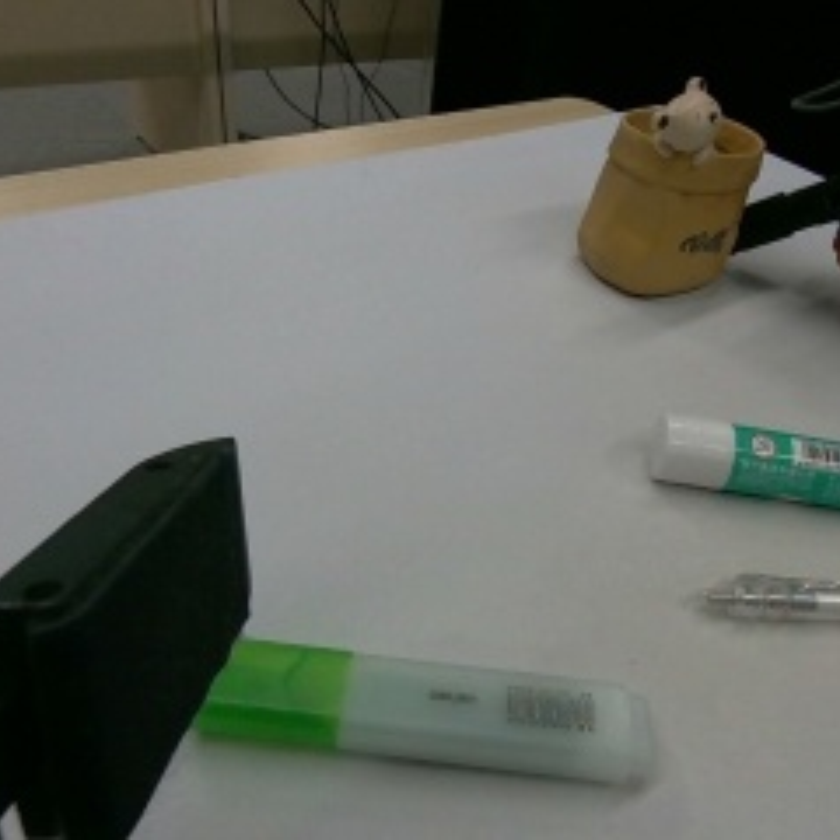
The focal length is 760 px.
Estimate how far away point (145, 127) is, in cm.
202.2
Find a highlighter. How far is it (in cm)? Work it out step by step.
Location: (320, 698)
Edge pixels: (422, 757), (434, 664)
Span in the image = √((434 - 422)² + (757 - 664)²) = 94 px
Physical span ≈ 2.3 cm
Distance = focal length × physical span / span in the image = 760 × 2.3 / 94 = 18.6 cm
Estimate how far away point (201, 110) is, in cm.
168.0
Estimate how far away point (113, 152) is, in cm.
203.5
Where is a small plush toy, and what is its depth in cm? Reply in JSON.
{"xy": [687, 120], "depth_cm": 34.8}
